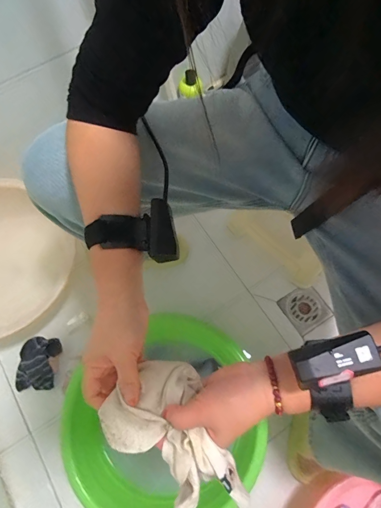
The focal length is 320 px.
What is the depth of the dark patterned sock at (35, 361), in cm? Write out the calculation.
Endpoints: (38, 336), (38, 390)
Physical size: about 12.1 cm
Size in pixels = 390 - 336 = 54 px
Distance from the camera = focal length * physical size / size in pixels = 320 * 12.1 / 54 = 71.7 cm
